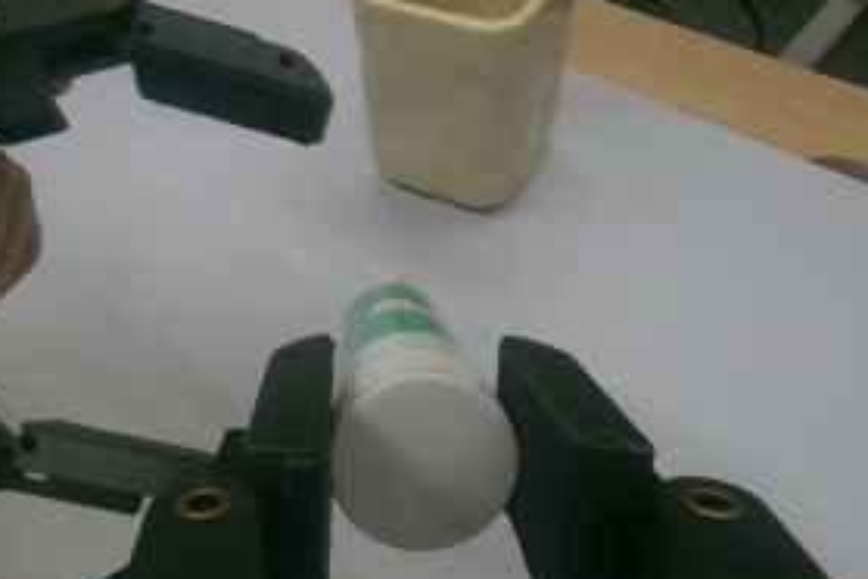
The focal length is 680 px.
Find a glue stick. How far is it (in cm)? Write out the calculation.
Location: (421, 434)
Edges: (338, 409), (509, 424)
Size in pixels = √((509 - 338)² + (424 - 409)²) = 172 px
True size ≈ 2.2 cm
Distance = focal length · true size / size in pixels = 680 · 2.2 / 172 = 8.7 cm
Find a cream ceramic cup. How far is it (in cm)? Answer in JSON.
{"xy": [458, 32], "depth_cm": 26.4}
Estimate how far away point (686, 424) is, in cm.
27.8
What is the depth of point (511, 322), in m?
0.314
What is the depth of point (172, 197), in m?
0.384
